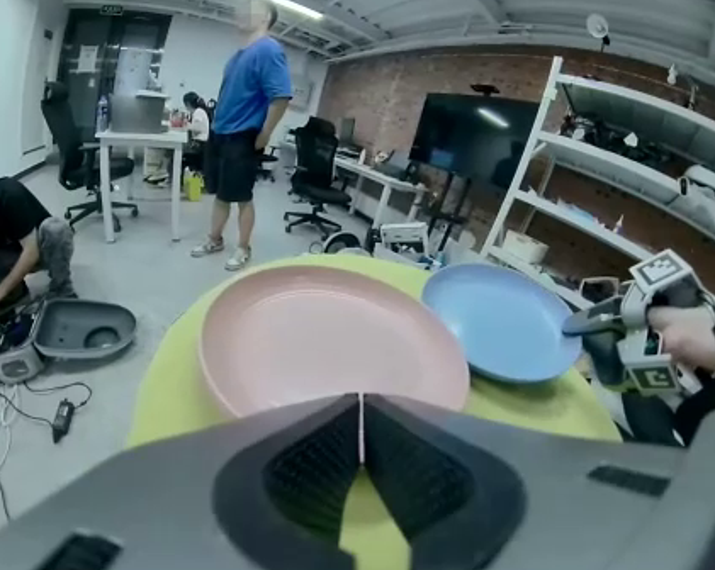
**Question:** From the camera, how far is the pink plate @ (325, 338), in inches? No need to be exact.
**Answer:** Looks like 11in.

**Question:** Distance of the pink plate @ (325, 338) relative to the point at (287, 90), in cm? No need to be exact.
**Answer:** Close to 139cm.

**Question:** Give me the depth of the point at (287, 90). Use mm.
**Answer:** Estimated at 1105mm.

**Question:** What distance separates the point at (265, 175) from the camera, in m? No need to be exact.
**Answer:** The point at (265, 175) sits about 4.50m away.

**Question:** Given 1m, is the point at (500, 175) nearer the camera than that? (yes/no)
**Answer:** No

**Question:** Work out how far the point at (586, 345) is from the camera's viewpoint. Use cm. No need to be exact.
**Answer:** Roughly 28cm.

